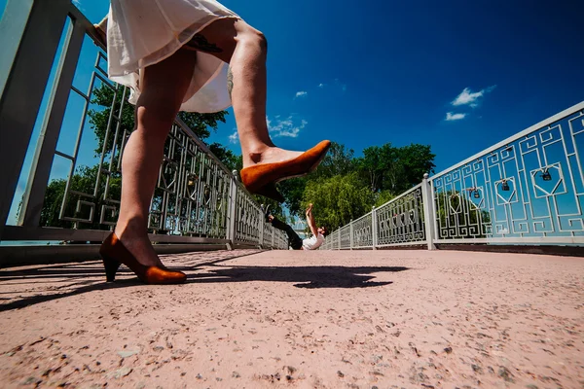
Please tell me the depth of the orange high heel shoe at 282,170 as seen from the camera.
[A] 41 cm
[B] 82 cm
B

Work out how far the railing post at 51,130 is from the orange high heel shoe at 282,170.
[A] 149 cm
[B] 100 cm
B

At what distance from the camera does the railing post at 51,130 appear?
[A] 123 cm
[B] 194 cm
A

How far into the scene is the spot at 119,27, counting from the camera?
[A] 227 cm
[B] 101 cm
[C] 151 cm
B

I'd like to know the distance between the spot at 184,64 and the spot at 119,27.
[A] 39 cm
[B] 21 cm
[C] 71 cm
B

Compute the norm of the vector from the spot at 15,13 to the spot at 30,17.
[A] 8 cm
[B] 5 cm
B

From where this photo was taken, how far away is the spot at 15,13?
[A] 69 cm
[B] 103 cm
B

